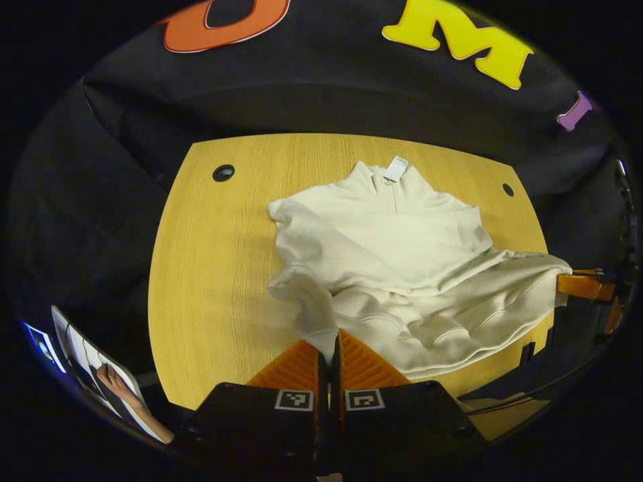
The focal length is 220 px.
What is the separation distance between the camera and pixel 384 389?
60mm

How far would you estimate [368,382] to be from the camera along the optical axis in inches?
3.00

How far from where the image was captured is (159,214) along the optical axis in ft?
2.075

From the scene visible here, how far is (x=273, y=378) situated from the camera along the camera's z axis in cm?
7.9

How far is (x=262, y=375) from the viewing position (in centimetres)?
8.1
